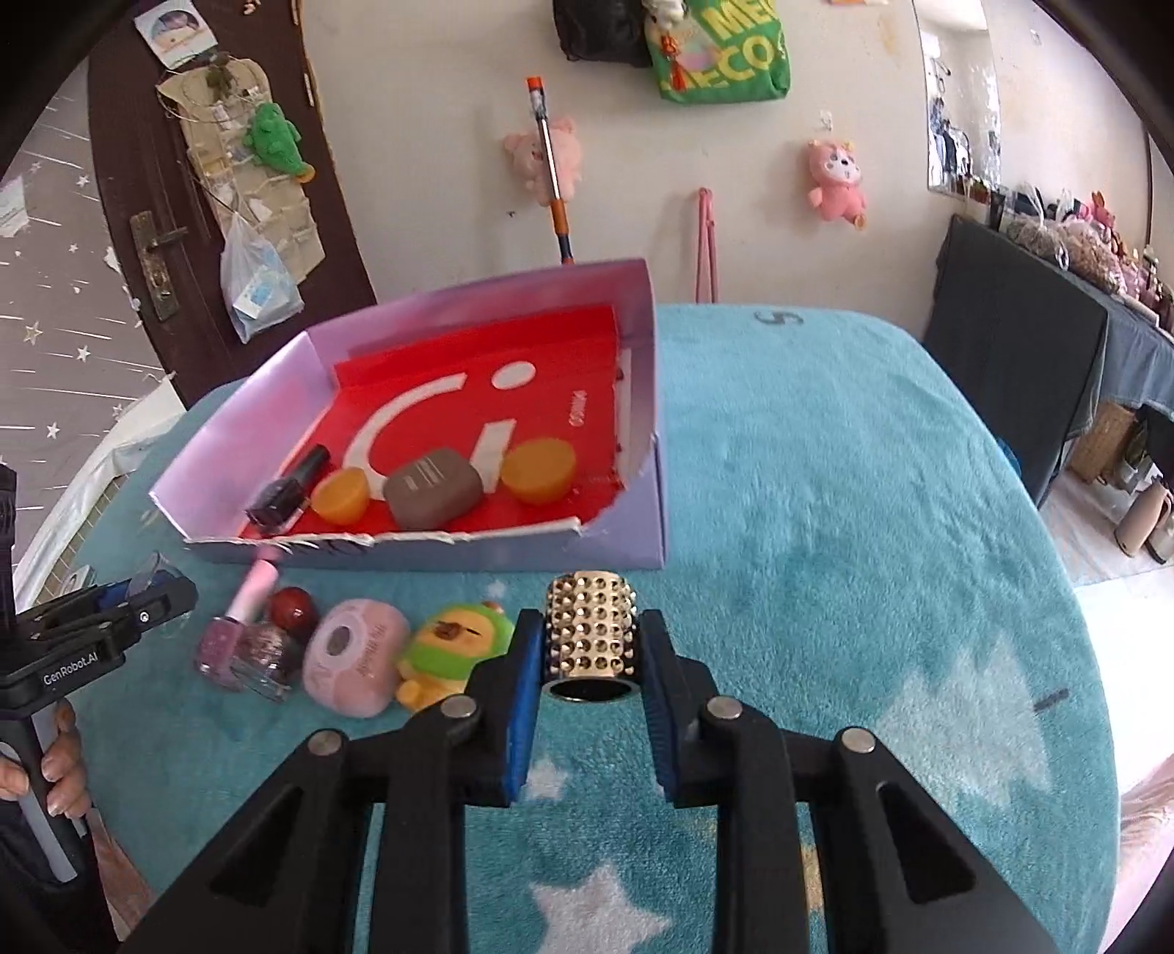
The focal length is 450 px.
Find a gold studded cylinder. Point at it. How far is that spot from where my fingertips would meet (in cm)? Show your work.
Where the fingertips would meet: at (592, 633), depth ≈ 12.9 cm
Gold studded cylinder: at (591, 635), depth ≈ 10.7 cm
Ahead = object depth - fingertip depth = 10.7 - 12.9 = -2.2 cm
Right of the fingertips ≈ 0.0 cm
Down from the fingertips ≈ -0.6 cm
Distance = √(ahead² + right² + down²) = √((-2.2)² + 0.0² + (-0.6)²) = 2.3 cm
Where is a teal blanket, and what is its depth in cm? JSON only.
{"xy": [844, 476], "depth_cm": 20.1}
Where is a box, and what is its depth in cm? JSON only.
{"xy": [654, 469], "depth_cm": 14.3}
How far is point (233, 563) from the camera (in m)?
0.227
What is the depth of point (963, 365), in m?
0.900
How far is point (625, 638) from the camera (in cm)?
10.9
